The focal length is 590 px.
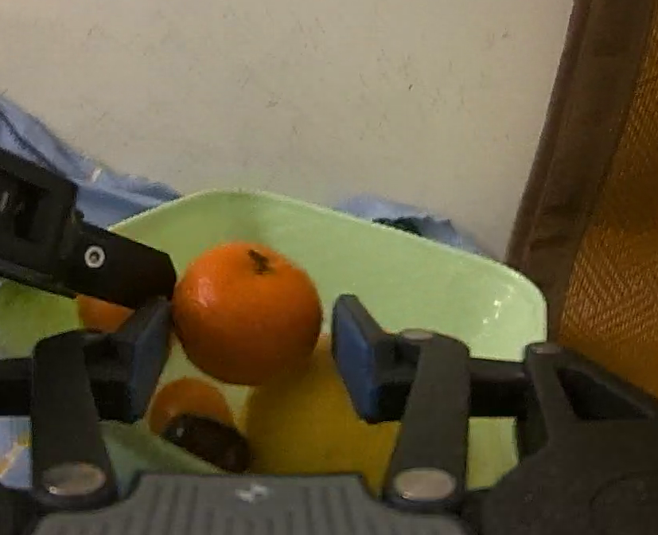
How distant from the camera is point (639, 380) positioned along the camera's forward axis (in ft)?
0.880

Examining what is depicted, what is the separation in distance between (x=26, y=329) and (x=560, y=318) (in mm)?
246

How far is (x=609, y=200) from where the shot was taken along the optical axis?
0.269 meters

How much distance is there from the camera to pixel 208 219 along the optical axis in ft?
0.913

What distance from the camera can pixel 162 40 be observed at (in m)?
0.313

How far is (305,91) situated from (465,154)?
0.299ft

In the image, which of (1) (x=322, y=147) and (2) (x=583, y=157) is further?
(1) (x=322, y=147)

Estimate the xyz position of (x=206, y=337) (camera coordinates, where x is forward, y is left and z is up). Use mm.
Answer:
(133, 27, -16)

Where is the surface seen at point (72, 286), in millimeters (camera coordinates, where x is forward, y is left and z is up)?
(127, 58, -6)

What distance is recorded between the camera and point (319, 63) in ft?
0.973

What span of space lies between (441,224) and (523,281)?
0.073 metres

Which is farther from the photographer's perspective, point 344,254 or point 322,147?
point 322,147

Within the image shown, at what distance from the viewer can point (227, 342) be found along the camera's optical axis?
0.132 m

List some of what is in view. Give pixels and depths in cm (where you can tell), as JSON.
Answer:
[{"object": "yellow fruit", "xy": [311, 421]}, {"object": "tangerine", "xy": [250, 314], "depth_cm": 13.3}, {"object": "pale green bowl", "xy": [492, 294], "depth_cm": 25.4}]

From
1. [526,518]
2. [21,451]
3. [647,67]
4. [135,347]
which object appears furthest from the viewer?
[647,67]

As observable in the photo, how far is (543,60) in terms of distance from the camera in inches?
10.41

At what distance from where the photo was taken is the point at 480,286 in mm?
258

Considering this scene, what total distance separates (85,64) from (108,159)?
65 millimetres
